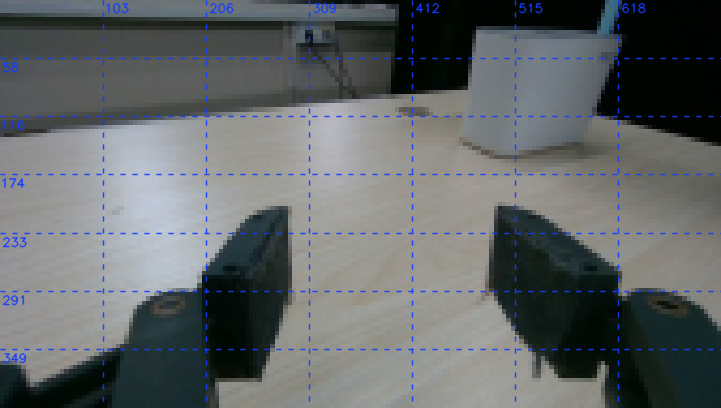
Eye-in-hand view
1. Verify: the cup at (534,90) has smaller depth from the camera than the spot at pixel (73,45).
Yes.
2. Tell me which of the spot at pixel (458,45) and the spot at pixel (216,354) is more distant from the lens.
spot at pixel (458,45)
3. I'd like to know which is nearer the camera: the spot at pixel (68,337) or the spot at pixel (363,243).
spot at pixel (68,337)
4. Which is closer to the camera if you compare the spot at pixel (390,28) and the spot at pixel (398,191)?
spot at pixel (398,191)
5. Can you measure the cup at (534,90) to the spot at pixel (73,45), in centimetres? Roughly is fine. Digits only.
145
